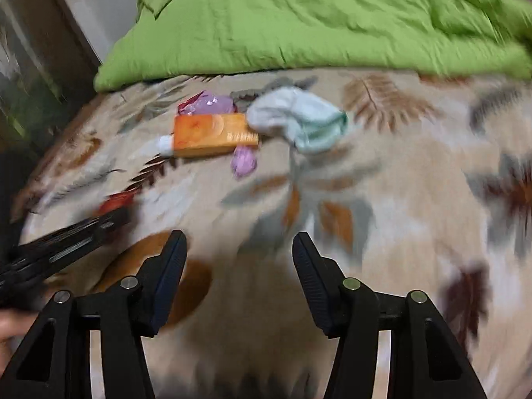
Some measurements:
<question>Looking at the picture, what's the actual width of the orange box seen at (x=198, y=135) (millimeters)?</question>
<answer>I'd say 48 mm.</answer>
